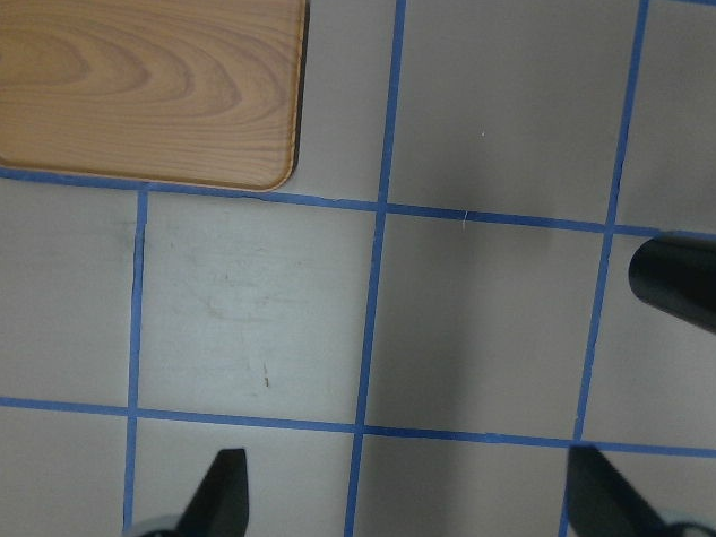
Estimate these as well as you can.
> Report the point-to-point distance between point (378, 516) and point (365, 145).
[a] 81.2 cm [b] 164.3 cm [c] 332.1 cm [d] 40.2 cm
d
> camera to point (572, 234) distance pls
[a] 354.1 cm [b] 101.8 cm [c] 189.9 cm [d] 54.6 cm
d
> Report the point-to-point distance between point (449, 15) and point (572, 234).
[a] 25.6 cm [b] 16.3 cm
a
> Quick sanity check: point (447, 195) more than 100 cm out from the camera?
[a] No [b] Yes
a
